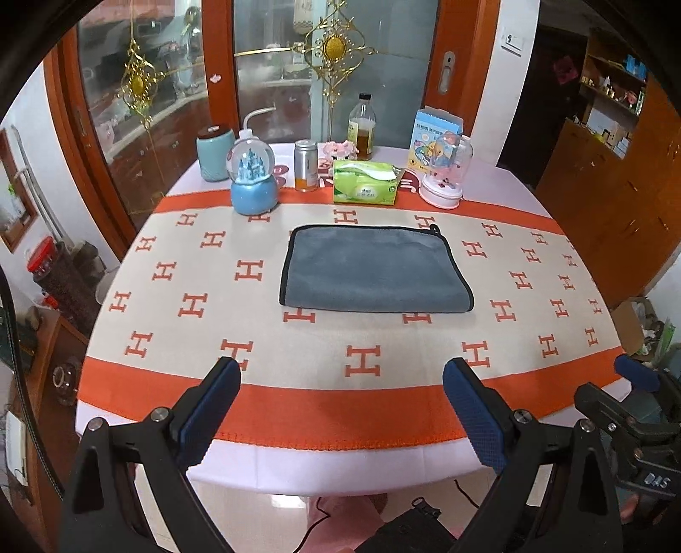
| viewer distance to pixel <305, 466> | 25.4 centimetres |
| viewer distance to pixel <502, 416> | 6.9 centimetres |
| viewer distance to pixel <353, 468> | 25.4 centimetres |
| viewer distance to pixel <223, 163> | 56.6 centimetres |
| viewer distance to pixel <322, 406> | 30.0 centimetres |
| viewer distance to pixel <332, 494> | 23.7 centimetres |
